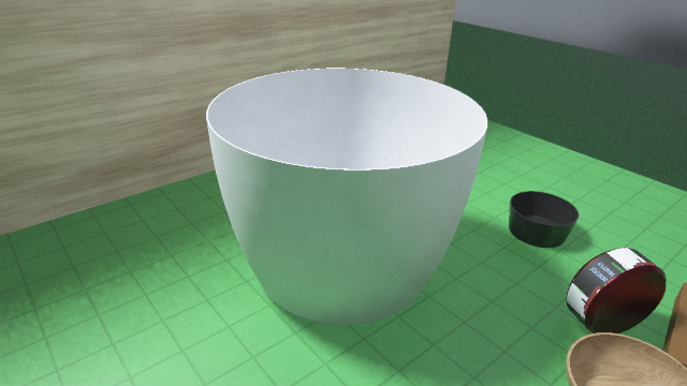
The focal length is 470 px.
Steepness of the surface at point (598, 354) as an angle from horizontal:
56°
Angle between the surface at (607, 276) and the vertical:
49°
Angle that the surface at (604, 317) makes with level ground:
90°
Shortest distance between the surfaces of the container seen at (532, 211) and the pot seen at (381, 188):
11 centimeters
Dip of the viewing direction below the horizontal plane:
31°
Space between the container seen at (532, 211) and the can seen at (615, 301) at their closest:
10 centimeters
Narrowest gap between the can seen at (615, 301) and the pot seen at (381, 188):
12 centimeters
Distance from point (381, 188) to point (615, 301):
25 centimeters
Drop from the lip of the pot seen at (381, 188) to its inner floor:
18 centimeters
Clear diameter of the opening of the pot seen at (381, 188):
26 centimeters
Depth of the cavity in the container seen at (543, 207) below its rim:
3 centimeters
